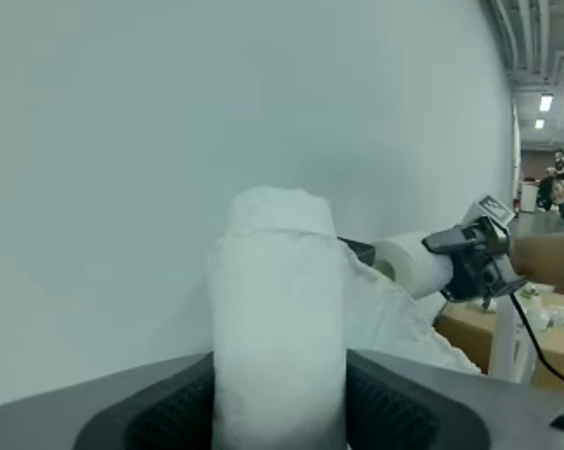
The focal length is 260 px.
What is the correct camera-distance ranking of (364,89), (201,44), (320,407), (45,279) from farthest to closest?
1. (364,89)
2. (201,44)
3. (45,279)
4. (320,407)

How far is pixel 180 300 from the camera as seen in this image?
0.252 m

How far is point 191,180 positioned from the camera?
0.245 metres

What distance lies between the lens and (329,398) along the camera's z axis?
0.095m

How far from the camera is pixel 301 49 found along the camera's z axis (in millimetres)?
313

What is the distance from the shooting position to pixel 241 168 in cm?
28.0

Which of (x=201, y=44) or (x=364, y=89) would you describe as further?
(x=364, y=89)

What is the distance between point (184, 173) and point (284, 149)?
0.131m

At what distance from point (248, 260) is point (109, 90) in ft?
0.658

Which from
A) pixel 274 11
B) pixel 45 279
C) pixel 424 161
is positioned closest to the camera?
pixel 45 279

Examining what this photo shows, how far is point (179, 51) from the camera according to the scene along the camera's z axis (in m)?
0.215

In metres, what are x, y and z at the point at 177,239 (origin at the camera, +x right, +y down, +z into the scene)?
(-0.101, 0.014, 0.243)

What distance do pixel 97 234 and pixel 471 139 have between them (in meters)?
1.361

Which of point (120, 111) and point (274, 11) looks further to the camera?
point (274, 11)

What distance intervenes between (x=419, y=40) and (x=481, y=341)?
39.21 inches

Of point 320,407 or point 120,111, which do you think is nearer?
point 320,407

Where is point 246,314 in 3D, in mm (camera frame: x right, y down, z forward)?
(-14, 35, 100)

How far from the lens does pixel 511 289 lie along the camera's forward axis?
0.321 metres

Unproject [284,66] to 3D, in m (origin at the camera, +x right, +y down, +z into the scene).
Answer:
(0.003, -0.199, 0.299)

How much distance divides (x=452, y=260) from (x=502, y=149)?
246.7 cm

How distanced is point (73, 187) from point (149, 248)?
3.32 inches

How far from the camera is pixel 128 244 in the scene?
21.3cm

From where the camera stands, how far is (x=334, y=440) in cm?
9.3
